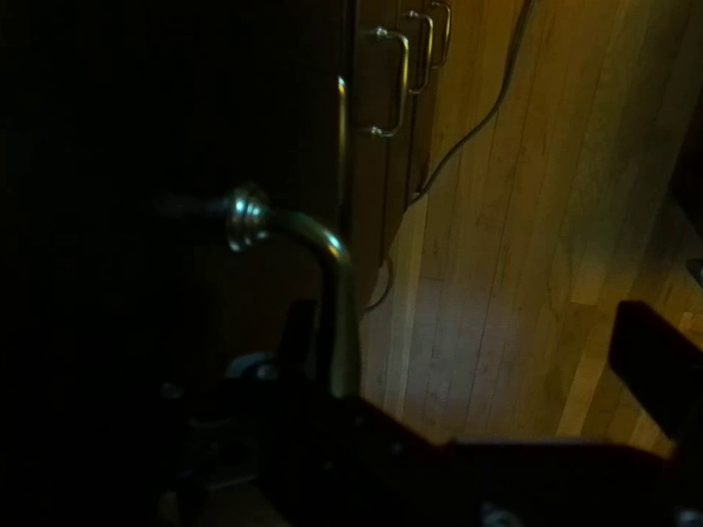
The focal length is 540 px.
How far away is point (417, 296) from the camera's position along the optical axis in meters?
1.43

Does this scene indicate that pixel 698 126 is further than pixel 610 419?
No

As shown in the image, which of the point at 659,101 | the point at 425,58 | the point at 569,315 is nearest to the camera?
the point at 425,58

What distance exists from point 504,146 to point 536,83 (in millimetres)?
144

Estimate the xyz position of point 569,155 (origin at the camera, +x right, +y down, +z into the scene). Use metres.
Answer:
(0.471, -0.234, 1.155)

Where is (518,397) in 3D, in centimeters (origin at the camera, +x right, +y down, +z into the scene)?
(46.8, 37.5, 149.6)

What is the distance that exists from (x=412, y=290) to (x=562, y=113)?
0.57 meters

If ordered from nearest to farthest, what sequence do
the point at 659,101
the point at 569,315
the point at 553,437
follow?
the point at 659,101 < the point at 569,315 < the point at 553,437

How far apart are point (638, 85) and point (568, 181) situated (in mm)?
231

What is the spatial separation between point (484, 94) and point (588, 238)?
40.9cm

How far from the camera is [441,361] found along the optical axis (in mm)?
1505

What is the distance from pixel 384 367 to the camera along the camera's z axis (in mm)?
1575

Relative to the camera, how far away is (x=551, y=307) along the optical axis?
52.70 inches

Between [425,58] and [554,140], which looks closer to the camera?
[425,58]

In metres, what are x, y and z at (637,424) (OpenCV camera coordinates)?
(0.779, 0.441, 1.452)

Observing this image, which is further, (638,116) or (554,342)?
(554,342)

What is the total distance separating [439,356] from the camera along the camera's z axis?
4.917 ft

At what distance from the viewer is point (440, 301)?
4.643 feet

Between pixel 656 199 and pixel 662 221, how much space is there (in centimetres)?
5.5

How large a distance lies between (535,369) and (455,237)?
441 millimetres

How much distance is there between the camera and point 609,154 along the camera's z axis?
1.13m

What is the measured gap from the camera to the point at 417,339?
1493mm

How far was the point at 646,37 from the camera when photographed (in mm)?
1019
